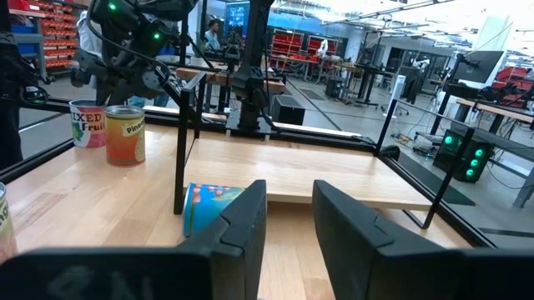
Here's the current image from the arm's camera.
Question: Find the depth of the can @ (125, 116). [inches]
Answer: 18.0 inches

